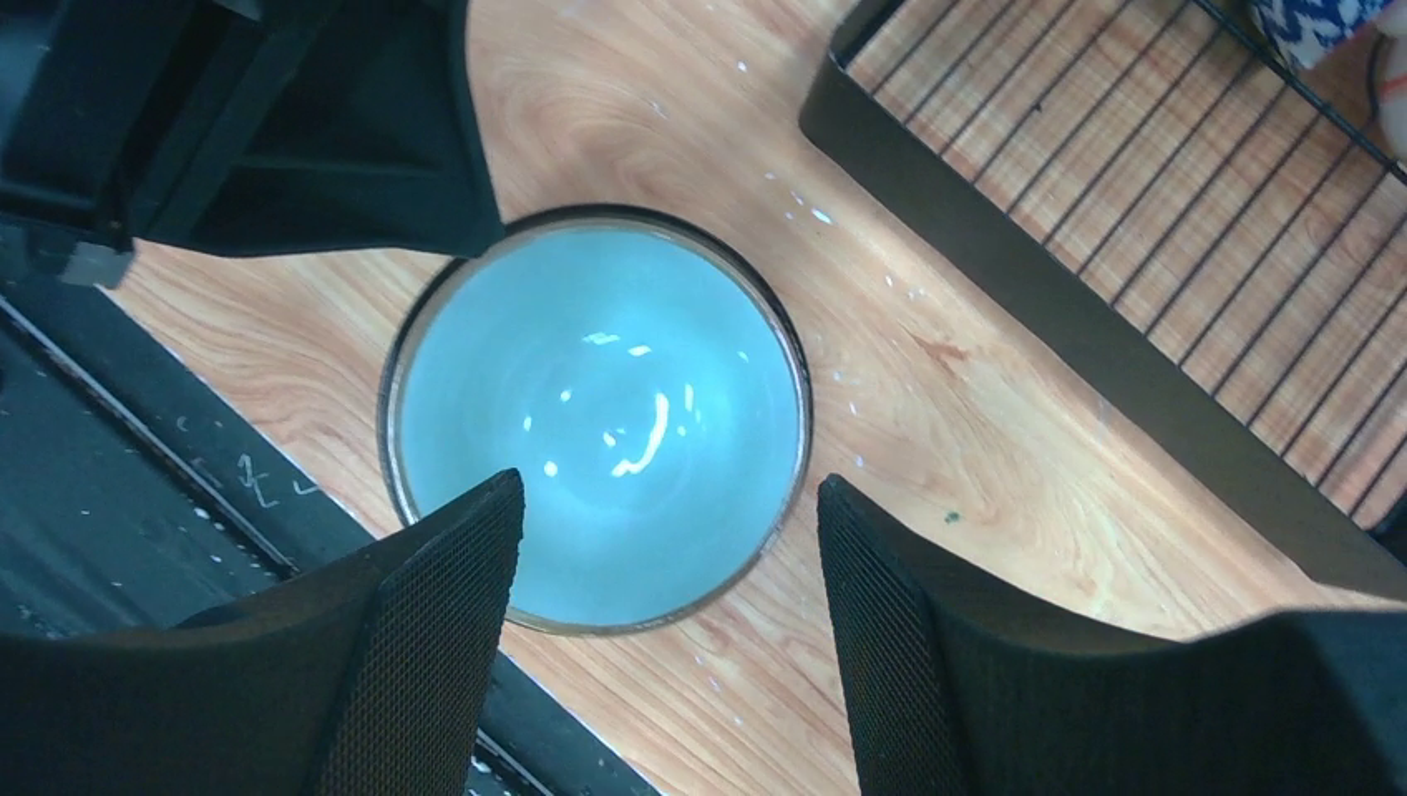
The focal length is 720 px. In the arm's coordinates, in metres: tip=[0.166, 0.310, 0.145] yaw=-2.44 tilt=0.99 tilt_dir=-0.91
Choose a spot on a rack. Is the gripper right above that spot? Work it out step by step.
Rack: at (1155, 186)
Going straight down, the gripper lands at: (664, 483)
Error right in the picture ~ 0.209 m
Error up in the picture ~ 0.125 m
Picture right, in the arm's axes = (cos(yaw), sin(yaw)) = (cos(-2.44), sin(-2.44)) = (-0.764, -0.645)
Picture up, in the arm's axes = (-sin(yaw), cos(yaw)) = (0.645, -0.764)
Move = error right * picture right + error up * picture up = 0.209 * (-0.764, -0.645) + 0.125 * (0.645, -0.764) = (-0.079, -0.230) m
Goal = tip + move = (0.166, 0.310) + (-0.079, -0.230) = (0.087, 0.080) m
Length of the move = sqrt((-0.079)**2 + (-0.230)**2) = 0.243 m
Lined up (within 0.02 m)? 0.243 >= 0.02, so no
